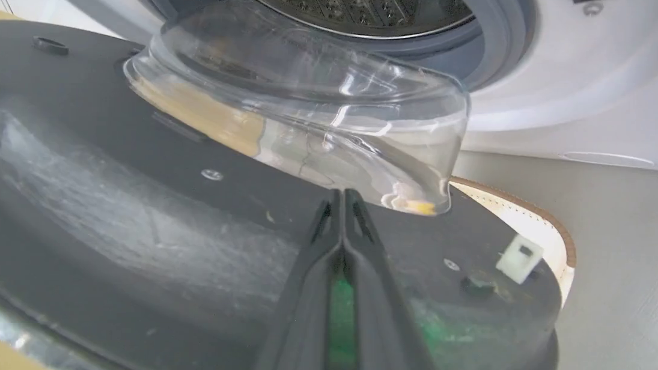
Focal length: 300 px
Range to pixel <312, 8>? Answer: Its depth is about 44 centimetres.
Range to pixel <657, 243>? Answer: Its depth is about 41 centimetres.
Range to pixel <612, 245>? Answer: Its depth is about 45 centimetres.
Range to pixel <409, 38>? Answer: Its depth is about 37 centimetres.
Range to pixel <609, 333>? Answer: Its depth is about 44 centimetres.
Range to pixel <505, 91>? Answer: Its depth is about 29 centimetres.
